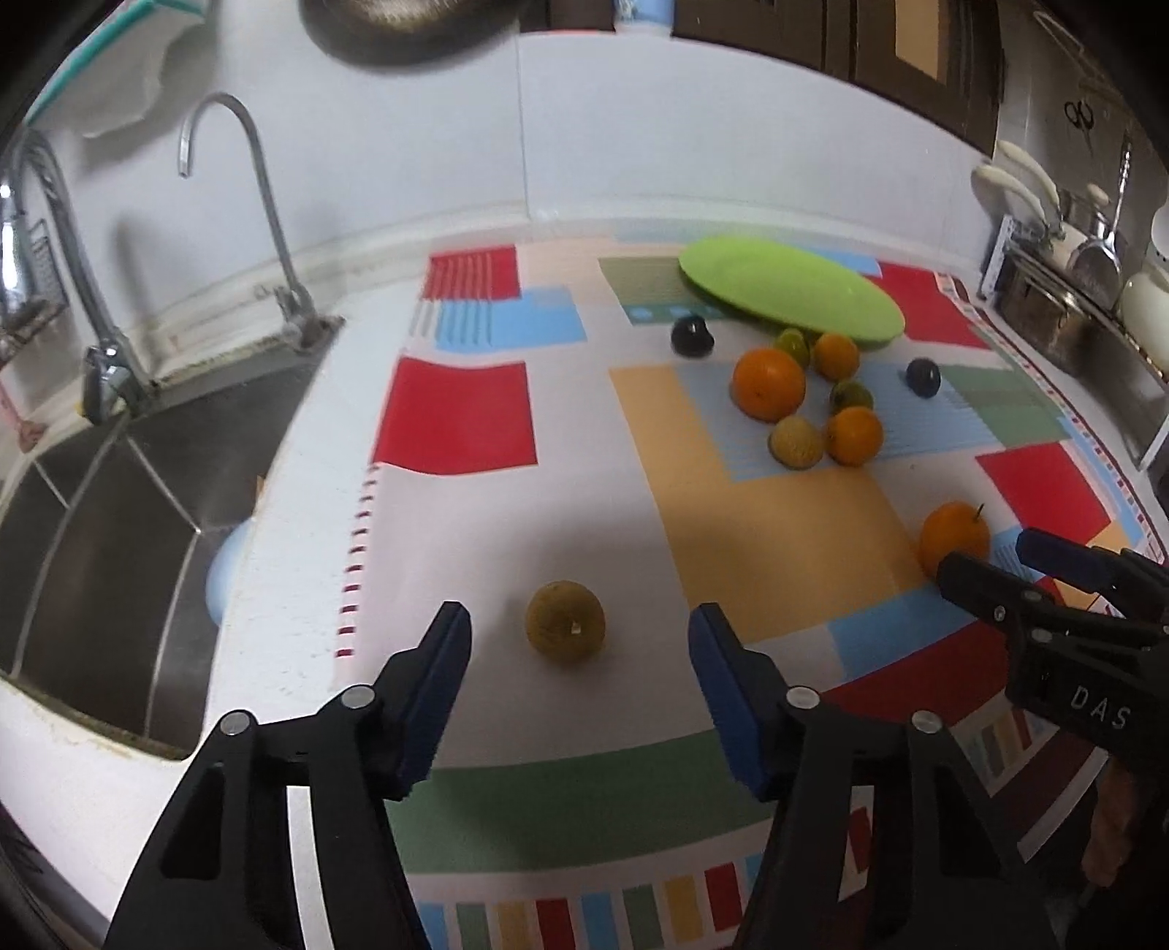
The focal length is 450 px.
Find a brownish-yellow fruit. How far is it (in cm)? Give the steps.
Position in the image: (565, 622)
Edges: (565, 580), (565, 666)
Span in the image = 666 - 580 = 86 px
Real span ≈ 2.9 cm
Depth = focal length × real span / span in the image = 450 × 2.9 / 86 = 15.2 cm
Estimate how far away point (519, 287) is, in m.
0.358
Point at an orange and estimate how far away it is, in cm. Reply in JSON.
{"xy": [954, 538], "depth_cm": 14.6}
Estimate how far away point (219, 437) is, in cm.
36.3
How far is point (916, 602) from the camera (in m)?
0.158
